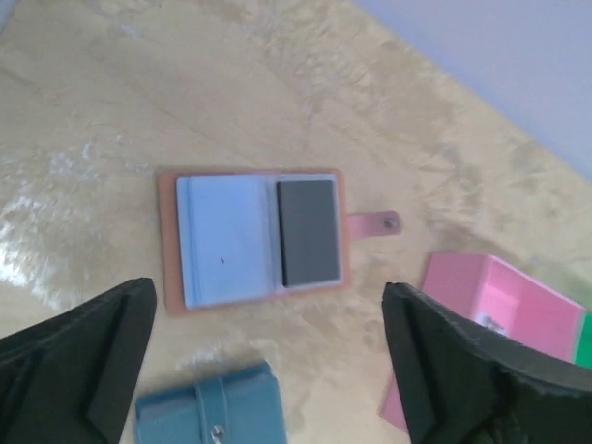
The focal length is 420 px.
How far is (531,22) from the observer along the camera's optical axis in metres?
0.357

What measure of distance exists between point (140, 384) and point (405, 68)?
14.48 inches

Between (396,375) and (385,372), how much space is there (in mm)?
282

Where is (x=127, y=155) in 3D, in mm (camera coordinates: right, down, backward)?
(-120, -47, -294)

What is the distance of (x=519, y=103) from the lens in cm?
45.9

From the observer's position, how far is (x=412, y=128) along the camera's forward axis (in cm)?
41.7

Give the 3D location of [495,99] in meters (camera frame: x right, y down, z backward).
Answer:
(0.222, -0.137, -0.465)

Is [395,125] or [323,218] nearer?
[323,218]

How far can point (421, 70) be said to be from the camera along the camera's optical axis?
425mm

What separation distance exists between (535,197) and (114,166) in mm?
470

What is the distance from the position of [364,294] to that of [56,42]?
31.2 cm

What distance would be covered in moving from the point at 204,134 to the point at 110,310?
0.229m

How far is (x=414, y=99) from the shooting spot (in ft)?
1.379

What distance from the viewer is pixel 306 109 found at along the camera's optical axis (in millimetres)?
362

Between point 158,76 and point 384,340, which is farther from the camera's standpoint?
point 384,340

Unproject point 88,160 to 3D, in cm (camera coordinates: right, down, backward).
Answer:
(-14.2, -4.2, -28.2)

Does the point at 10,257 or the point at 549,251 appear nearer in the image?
the point at 10,257

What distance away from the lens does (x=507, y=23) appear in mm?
364

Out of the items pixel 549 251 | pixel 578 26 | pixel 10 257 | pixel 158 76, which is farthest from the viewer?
pixel 549 251

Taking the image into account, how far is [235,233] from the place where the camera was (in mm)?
319

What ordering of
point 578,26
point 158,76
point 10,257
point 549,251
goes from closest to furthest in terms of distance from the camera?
point 10,257, point 158,76, point 578,26, point 549,251

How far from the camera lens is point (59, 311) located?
272mm

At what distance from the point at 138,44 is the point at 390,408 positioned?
37.4 cm
